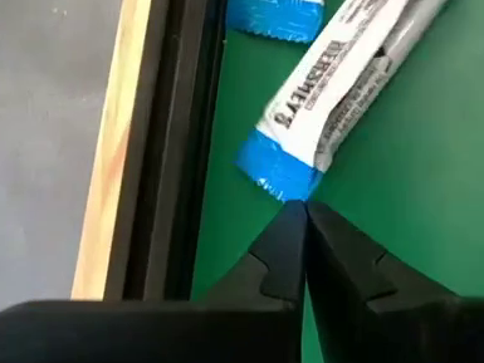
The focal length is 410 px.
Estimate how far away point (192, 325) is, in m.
0.035
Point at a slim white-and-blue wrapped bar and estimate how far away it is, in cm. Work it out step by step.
Location: (358, 74)
Endpoints: (326, 25), (393, 75)
Size in the image = √((393 - 326)² + (75 - 25)²) = 84 px
Actual size ≈ 2.5 cm
Depth = focal length · actual size / size in the image = 410 · 2.5 / 84 = 12.2 cm
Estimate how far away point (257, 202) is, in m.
0.129
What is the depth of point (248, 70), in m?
0.137
